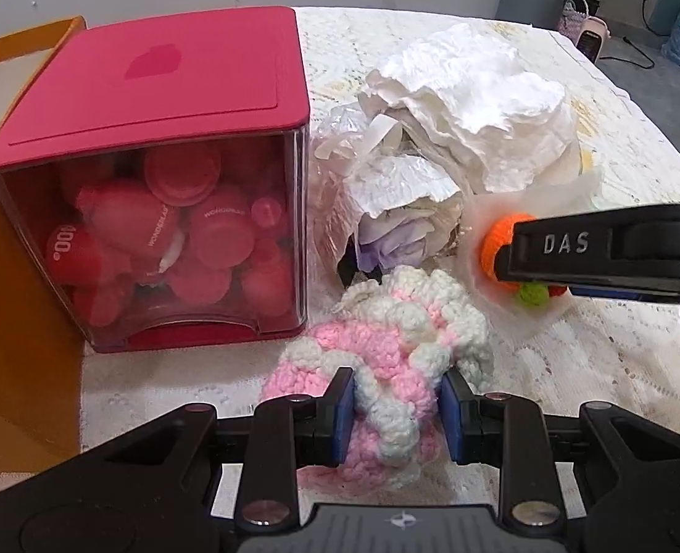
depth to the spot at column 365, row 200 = 20.5cm
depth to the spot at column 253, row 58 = 16.1cm
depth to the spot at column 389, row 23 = 47.3cm
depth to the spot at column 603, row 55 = 155.0cm
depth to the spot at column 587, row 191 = 27.9cm
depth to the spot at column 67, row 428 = 17.4cm
